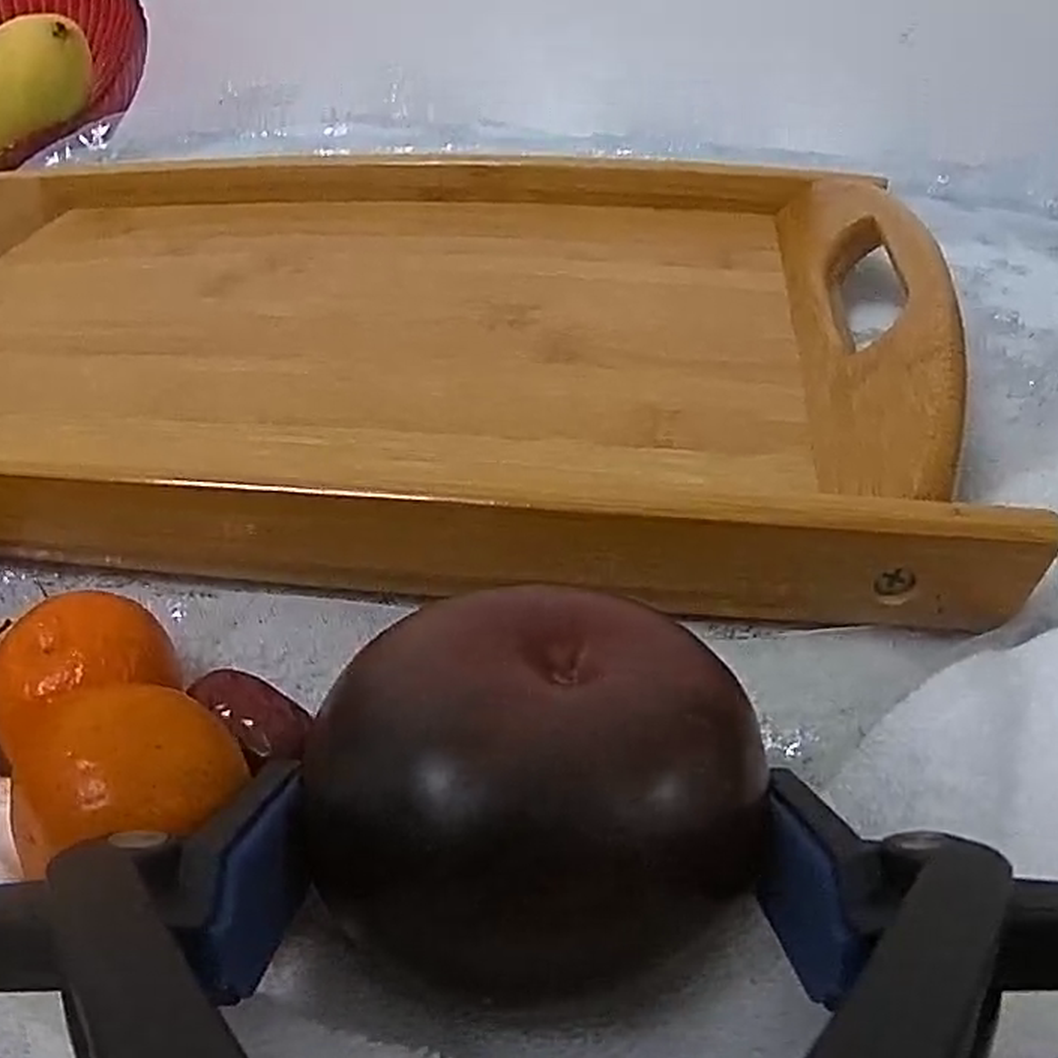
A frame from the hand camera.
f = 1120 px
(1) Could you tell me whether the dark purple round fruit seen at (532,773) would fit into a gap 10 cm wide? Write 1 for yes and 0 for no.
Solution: 1
